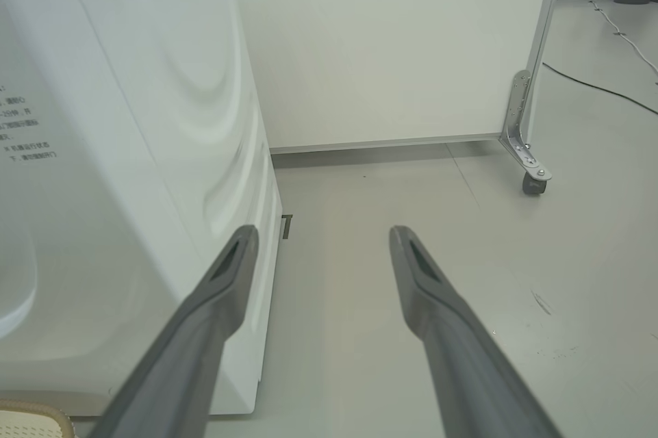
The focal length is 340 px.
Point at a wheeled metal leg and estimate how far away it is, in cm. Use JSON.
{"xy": [537, 176], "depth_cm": 73.3}
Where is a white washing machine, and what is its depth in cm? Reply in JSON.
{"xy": [68, 127], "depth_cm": 18.2}
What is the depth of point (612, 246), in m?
0.64
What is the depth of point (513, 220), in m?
0.72
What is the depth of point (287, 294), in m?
0.65
